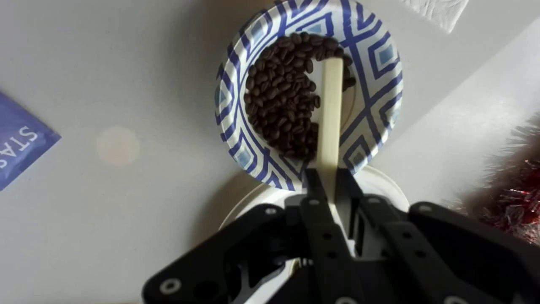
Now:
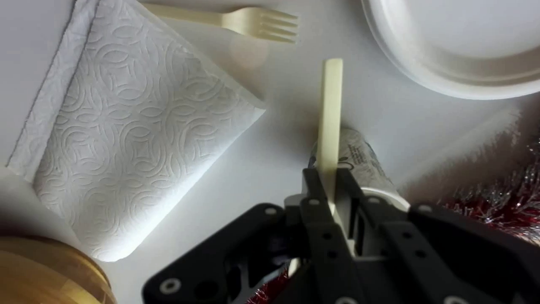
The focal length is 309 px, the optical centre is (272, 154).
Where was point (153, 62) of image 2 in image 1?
out of view
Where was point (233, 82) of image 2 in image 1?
out of view
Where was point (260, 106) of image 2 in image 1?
out of view
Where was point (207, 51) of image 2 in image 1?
out of view
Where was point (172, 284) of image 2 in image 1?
on the gripper
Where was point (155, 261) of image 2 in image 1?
out of view
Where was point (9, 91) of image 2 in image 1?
out of view
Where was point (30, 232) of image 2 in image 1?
out of view
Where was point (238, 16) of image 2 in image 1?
out of view
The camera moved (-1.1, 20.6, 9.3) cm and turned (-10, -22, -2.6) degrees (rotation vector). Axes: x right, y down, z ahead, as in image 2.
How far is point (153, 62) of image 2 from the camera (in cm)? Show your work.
Same point in image 1: out of view, so can't triangulate
Depth: about 28.6 cm
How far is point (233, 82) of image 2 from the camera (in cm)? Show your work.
Same point in image 1: out of view, so can't triangulate
Depth: about 28.8 cm
